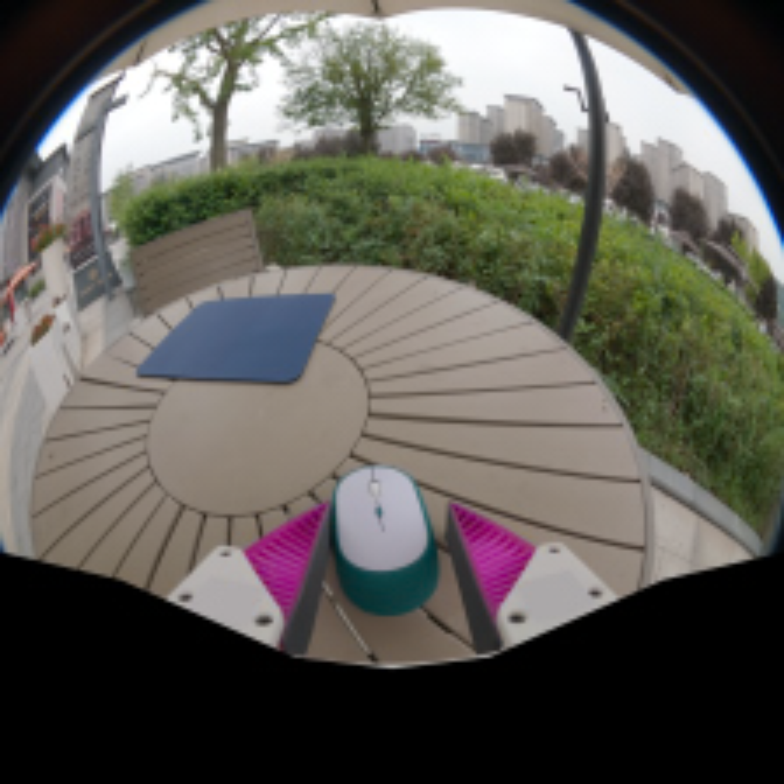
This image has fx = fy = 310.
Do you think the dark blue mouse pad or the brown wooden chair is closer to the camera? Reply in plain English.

The dark blue mouse pad and the brown wooden chair differ in depth, and the closer of them is the dark blue mouse pad.

